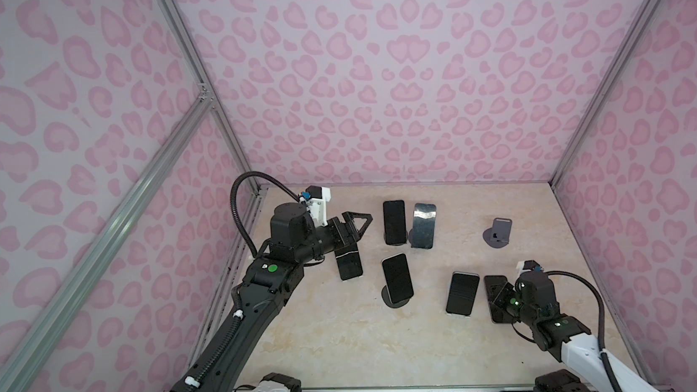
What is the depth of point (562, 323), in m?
0.620
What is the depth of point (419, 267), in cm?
100.5
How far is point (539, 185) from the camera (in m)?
1.242
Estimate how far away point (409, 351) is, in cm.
83.7
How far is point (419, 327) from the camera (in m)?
0.881
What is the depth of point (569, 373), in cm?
67.9
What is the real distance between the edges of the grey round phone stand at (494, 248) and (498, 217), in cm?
10.8
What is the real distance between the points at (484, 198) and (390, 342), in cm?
64.0
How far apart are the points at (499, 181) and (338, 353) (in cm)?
88.1
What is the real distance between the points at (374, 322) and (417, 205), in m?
0.381
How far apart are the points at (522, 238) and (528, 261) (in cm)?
30.0
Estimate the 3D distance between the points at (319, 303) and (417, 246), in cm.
34.9
